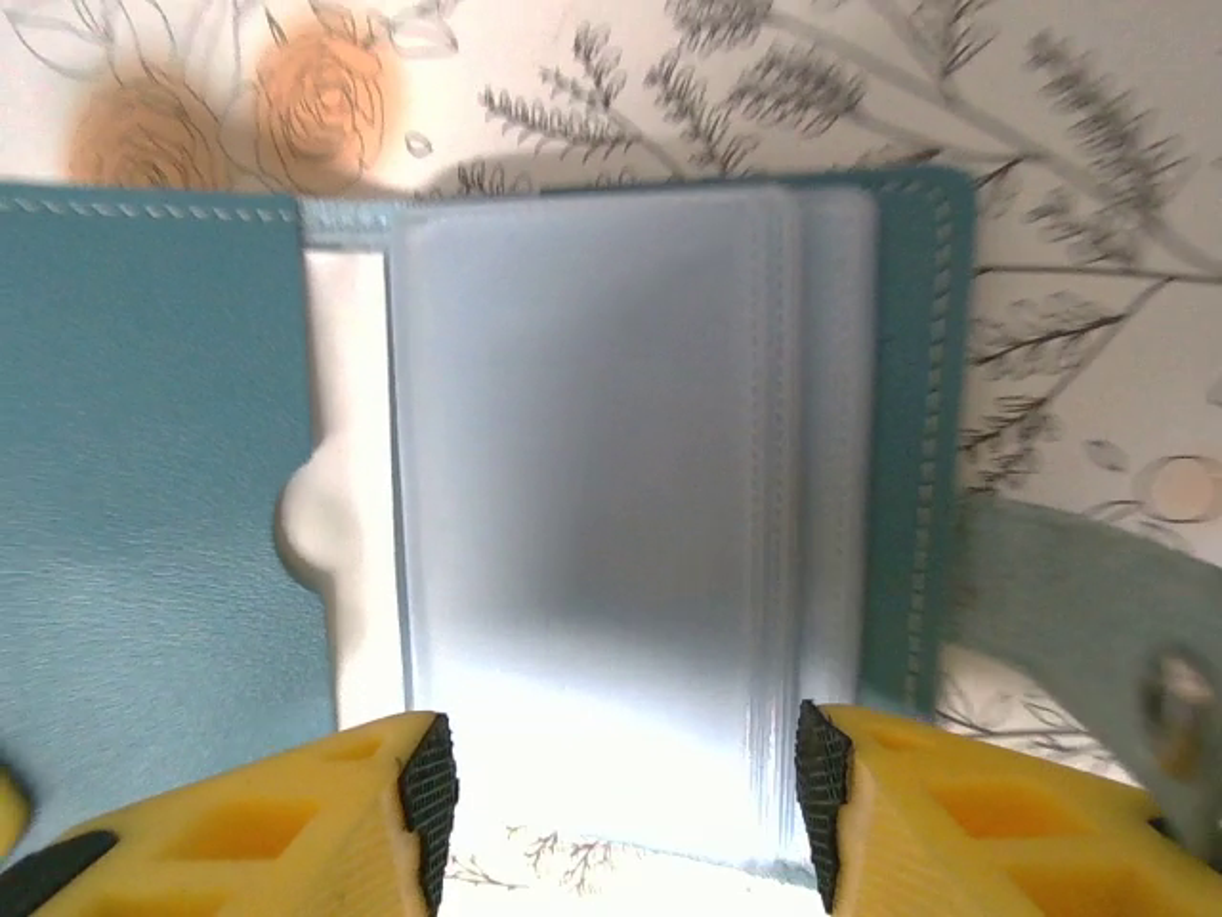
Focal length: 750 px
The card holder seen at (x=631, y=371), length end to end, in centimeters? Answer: 9.9
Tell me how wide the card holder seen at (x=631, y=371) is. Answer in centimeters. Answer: 7.0
